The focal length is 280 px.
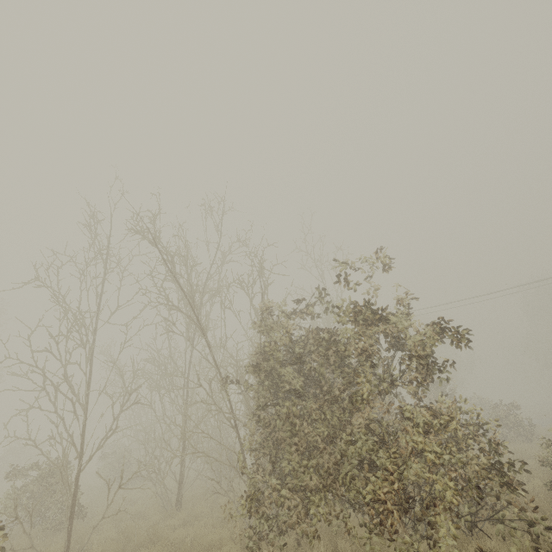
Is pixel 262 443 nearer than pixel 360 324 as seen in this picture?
No

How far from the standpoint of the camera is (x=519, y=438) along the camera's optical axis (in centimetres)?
1834

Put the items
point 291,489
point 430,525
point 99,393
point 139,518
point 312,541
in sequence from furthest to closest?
point 139,518 → point 99,393 → point 291,489 → point 312,541 → point 430,525

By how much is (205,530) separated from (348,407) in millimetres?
6494

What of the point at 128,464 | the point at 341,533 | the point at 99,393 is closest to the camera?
the point at 341,533

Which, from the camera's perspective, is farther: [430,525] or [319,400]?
[319,400]

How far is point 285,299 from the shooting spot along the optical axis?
9.20 m

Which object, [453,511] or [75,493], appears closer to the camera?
[453,511]

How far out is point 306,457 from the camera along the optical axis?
6270 millimetres

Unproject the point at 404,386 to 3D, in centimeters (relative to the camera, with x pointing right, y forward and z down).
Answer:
(249, 537, 216)

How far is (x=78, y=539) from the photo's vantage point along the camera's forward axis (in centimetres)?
959

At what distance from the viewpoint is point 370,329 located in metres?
5.92

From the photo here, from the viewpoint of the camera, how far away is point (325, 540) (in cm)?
712

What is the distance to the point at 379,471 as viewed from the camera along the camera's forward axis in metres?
4.99

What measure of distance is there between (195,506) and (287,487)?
27.5 feet

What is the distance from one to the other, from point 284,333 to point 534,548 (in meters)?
6.18

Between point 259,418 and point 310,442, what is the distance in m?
1.38

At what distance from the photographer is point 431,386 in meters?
18.6

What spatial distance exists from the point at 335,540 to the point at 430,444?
12.7ft

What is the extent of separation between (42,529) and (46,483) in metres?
1.35

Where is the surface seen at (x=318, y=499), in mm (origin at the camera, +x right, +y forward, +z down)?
(878, 5676, 4603)

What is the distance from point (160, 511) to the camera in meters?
12.0
